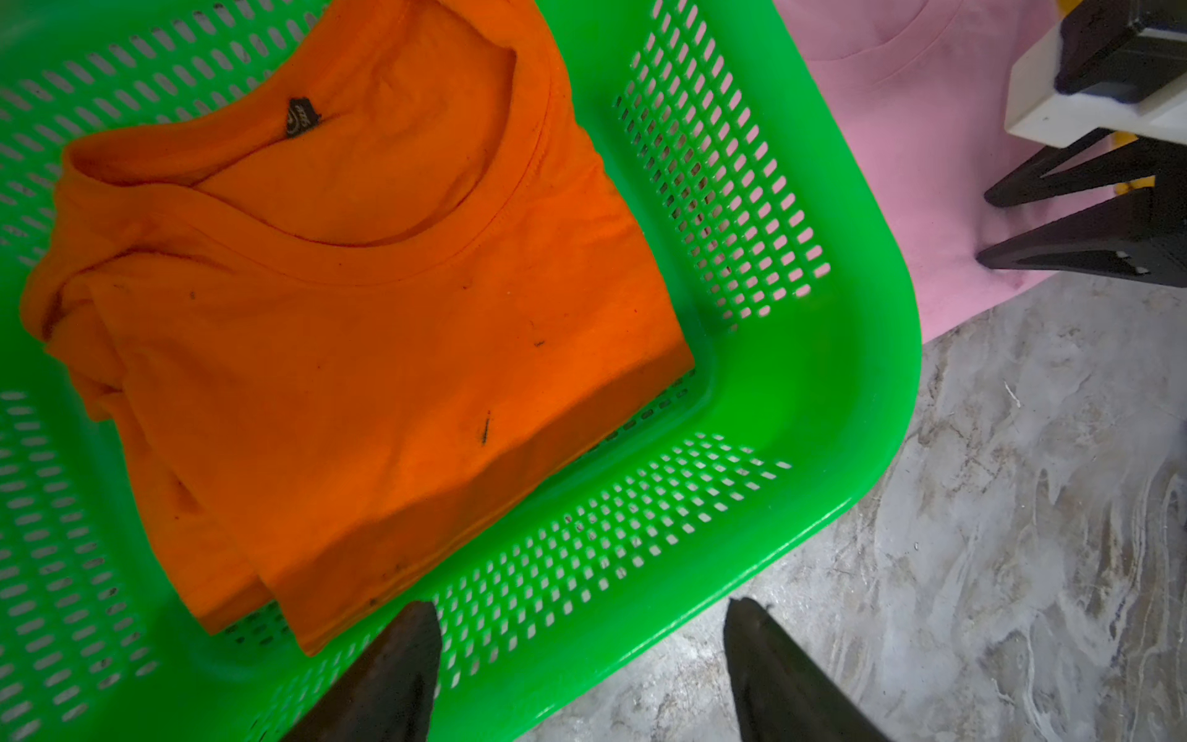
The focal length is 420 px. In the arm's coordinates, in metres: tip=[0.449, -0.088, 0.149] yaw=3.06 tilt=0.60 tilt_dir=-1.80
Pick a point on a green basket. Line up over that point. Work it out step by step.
Green basket: at (834, 359)
Where the gripper would land: (568, 531)
Offset right in the image ≈ 0.103 m
Offset up in the image ≈ 0.067 m
Image right, in the arm's axes = (cos(yaw), sin(yaw)) = (cos(3.06), sin(3.06)) = (-0.997, 0.082)
Image up, in the arm's axes = (-sin(yaw), cos(yaw)) = (-0.082, -0.997)
Move = offset right × image right + offset up × image up = 0.103 × (-0.997, 0.082) + 0.067 × (-0.082, -0.997) = (-0.108, -0.058) m
Goal = tip + move = (0.449, -0.088) + (-0.108, -0.058) = (0.341, -0.146) m
Distance to move = √((-0.108)² + (-0.058)²) = 0.123 m
Lined up already (within 0.02 m)? 0.123 ≥ 0.02, so no
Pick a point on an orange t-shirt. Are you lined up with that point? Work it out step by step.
Orange t-shirt: at (359, 322)
Where the gripper would land: (568, 531)
Offset right in the image ≈ -0.098 m
Offset up in the image ≈ 0.089 m
Image right, in the arm's axes = (cos(yaw), sin(yaw)) = (cos(3.06), sin(3.06)) = (-0.997, 0.082)
Image up, in the arm's axes = (-sin(yaw), cos(yaw)) = (-0.082, -0.997)
Move = offset right × image right + offset up × image up = -0.098 × (-0.997, 0.082) + 0.089 × (-0.082, -0.997) = (0.090, -0.097) m
Goal = tip + move = (0.449, -0.088) + (0.090, -0.097) = (0.539, -0.185) m
Distance to move = √(0.090² + (-0.097)²) = 0.132 m
Lined up (within 0.02 m)? 0.132 ≥ 0.02, so no
